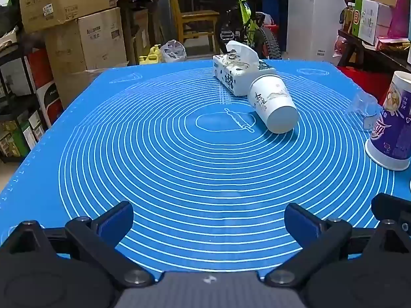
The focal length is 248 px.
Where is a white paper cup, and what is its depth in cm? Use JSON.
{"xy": [272, 104], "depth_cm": 33.7}
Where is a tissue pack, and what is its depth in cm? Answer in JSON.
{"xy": [239, 71], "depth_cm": 44.5}
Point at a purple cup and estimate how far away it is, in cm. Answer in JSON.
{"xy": [398, 121], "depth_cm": 25.1}
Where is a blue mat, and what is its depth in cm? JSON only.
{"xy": [176, 168], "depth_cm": 31.1}
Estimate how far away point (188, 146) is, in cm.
34.6
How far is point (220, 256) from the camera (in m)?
0.209
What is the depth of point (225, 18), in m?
1.652
